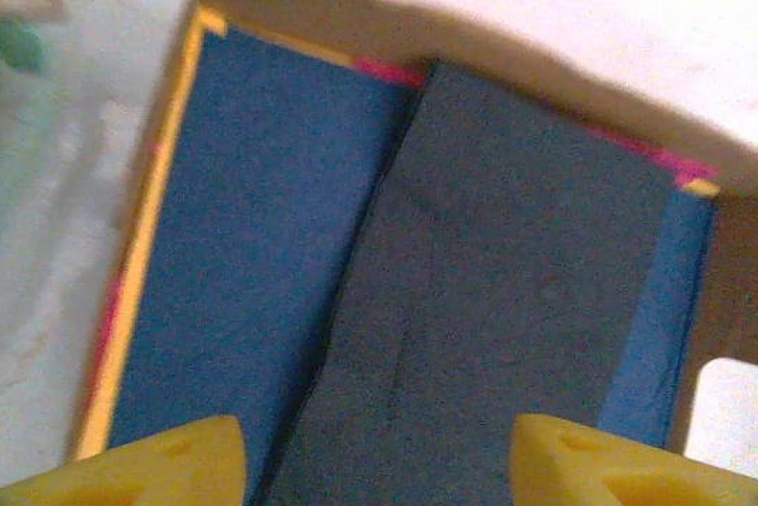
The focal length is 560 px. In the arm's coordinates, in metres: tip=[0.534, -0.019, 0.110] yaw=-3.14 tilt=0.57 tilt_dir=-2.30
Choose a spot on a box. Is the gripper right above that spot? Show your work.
Box: at (750, 281)
Spot straight below the gripper: (276, 350)
Error right in the picture ~ 0.170 m
Error up in the picture ~ 0.013 m
Picture right, in the arm's axes = (cos(yaw), sin(yaw)) = (cos(-3.14), sin(-3.14)) = (-1.000, -0.002)
Picture up, in the arm's axes = (-sin(yaw), cos(yaw)) = (0.002, -1.000)
Move = error right * picture right + error up * picture up = 0.170 * (-1.000, -0.002) + 0.013 * (0.002, -1.000) = (-0.170, -0.013) m
Target = tip + move = (0.534, -0.019) + (-0.170, -0.013) = (0.364, -0.032) m
Length of the move = sqrt((-0.170)**2 + (-0.013)**2) = 0.170 m
Lined up (within 0.02 m)? 0.170 >= 0.02, so no
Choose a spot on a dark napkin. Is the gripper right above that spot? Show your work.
Dark napkin: at (509, 323)
Spot straight below the gripper: (276, 350)
Error right in the picture ~ 0.078 m
Error up in the picture ~ 0.002 m
Picture right, in the arm's axes = (cos(yaw), sin(yaw)) = (cos(-3.14), sin(-3.14)) = (-1.000, -0.002)
Picture up, in the arm's axes = (-sin(yaw), cos(yaw)) = (0.002, -1.000)
Move = error right * picture right + error up * picture up = 0.078 * (-1.000, -0.002) + 0.002 * (0.002, -1.000) = (-0.078, -0.002) m
Target = tip + move = (0.534, -0.019) + (-0.078, -0.002) = (0.456, -0.021) m
Length of the move = sqrt((-0.078)**2 + (-0.002)**2) = 0.078 m
Lined up (within 0.02 m)? 0.078 >= 0.02, so no
